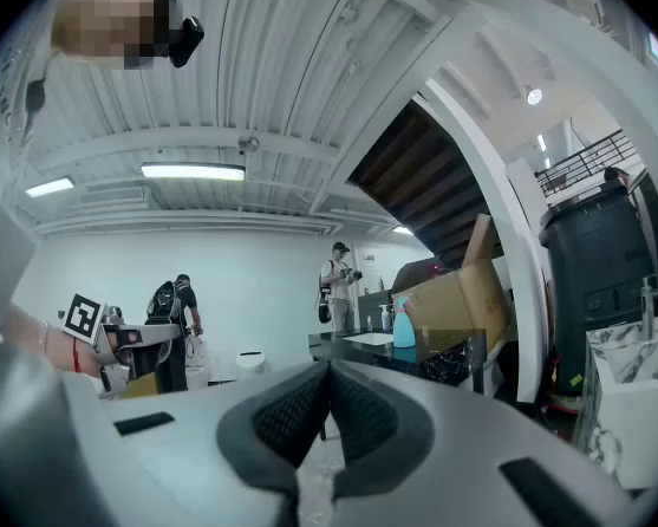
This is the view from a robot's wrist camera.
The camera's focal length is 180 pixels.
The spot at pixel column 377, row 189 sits 2.31 meters from the camera.
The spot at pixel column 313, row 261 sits 3.21 meters from the camera.
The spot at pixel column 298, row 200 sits 2.90 meters from the camera.
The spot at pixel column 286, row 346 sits 2.60 meters from the camera.
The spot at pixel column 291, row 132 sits 1.73 meters from the camera.
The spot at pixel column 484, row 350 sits 0.57 meters from the camera.
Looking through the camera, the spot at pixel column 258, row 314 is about 2.59 meters away.
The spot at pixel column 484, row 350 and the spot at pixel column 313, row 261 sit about 2.84 meters from each other.
